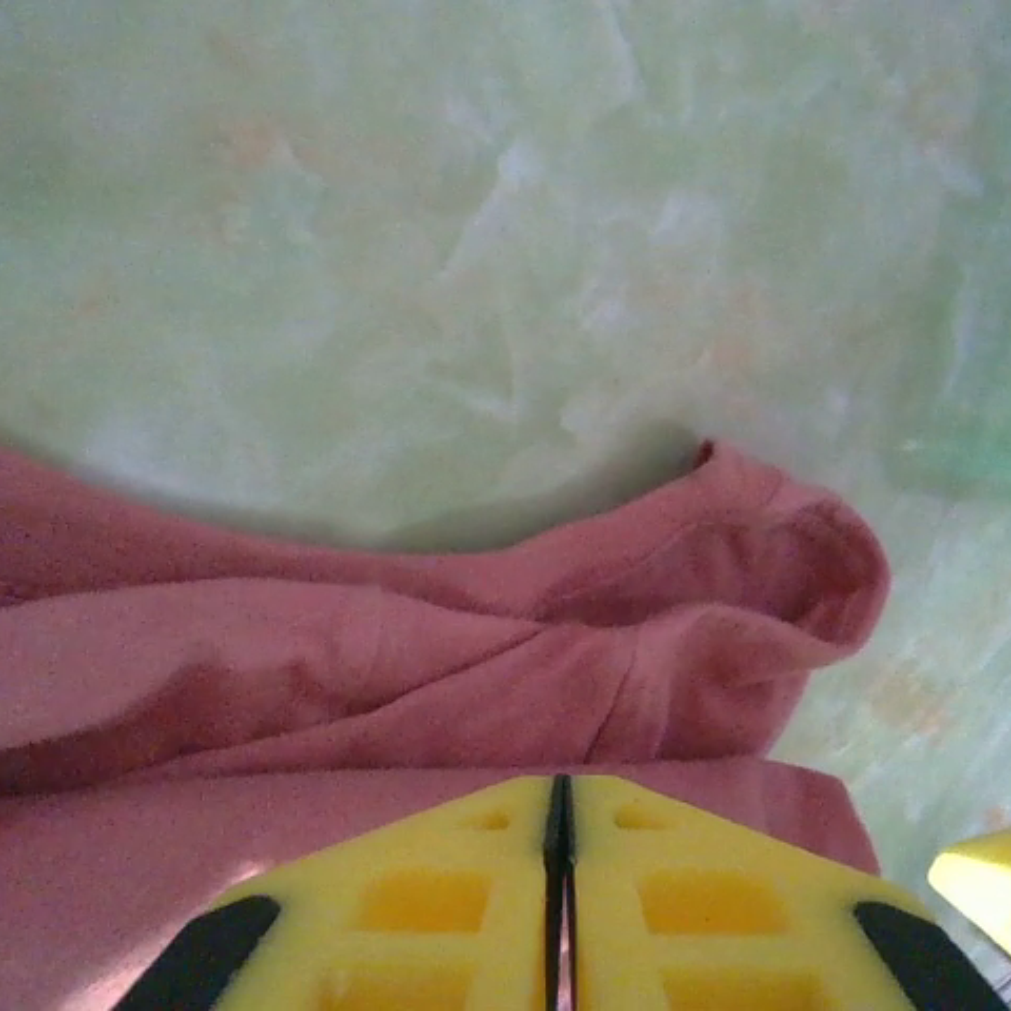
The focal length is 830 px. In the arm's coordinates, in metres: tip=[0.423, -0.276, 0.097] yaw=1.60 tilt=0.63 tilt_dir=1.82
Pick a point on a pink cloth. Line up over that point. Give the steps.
Pink cloth: pixel (112, 651)
Where the gripper would land: (334, 544)
Gap right in the picture: about -0.040 m
Gap up in the picture: about -0.003 m
Picture right, in the arm's axes = (cos(yaw), sin(yaw)) = (cos(1.60), sin(1.60)) = (-0.029, 1.000)
Picture up, in the arm's axes = (-sin(yaw), cos(yaw)) = (-1.000, -0.029)
Move = gap right * picture right + gap up * picture up = -0.040 * (-0.029, 1.000) + (-0.003) * (-1.000, -0.029) = (0.004, -0.040) m
Goal = tip + move = (0.423, -0.276) + (0.004, -0.040) = (0.427, -0.316) m
Distance to move = sqrt(0.004^2 + (-0.040)^2) = 0.040 m
Lined up to begin with (within 0.02 m)? 0.040 >= 0.02, so no
